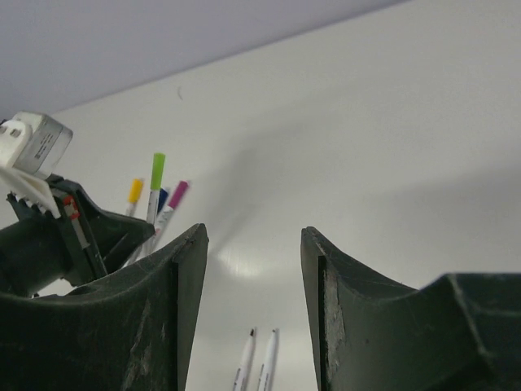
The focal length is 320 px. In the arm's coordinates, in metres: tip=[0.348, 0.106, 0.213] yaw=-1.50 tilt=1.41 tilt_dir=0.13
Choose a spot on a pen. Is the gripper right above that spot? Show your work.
Pen: pixel (241, 376)
Going straight down, the gripper lands at: (343, 306)
Error right in the picture ≈ -0.108 m
Error up in the picture ≈ -0.061 m
Picture right, in the arm's axes = (cos(yaw), sin(yaw)) = (cos(-1.50), sin(-1.50)) = (0.071, -0.997)
Picture up, in the arm's axes = (-sin(yaw), cos(yaw)) = (0.997, 0.071)
Move = error right × picture right + error up × picture up = -0.108 × (0.071, -0.997) + (-0.061) × (0.997, 0.071) = (-0.068, 0.103) m
Goal = tip + move = (0.348, 0.106) + (-0.068, 0.103) = (0.280, 0.209) m
Distance to move = √((-0.068)² + 0.103²) = 0.123 m
Lined up (within 0.02 m)? 0.123 ≥ 0.02, so no
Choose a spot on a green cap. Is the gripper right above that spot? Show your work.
Green cap: pixel (158, 166)
Going straight down, the gripper lands at: (343, 306)
Error right in the picture ≈ -0.167 m
Error up in the picture ≈ 0.142 m
Picture right, in the arm's axes = (cos(yaw), sin(yaw)) = (cos(-1.50), sin(-1.50)) = (0.071, -0.997)
Picture up, in the arm's axes = (-sin(yaw), cos(yaw)) = (0.997, 0.071)
Move = error right × picture right + error up × picture up = -0.167 × (0.071, -0.997) + 0.142 × (0.997, 0.071) = (0.130, 0.177) m
Goal = tip + move = (0.348, 0.106) + (0.130, 0.177) = (0.478, 0.283) m
Distance to move = √(0.130² + 0.177²) = 0.220 m
Lined up (within 0.02 m)? 0.220 ≥ 0.02, so no
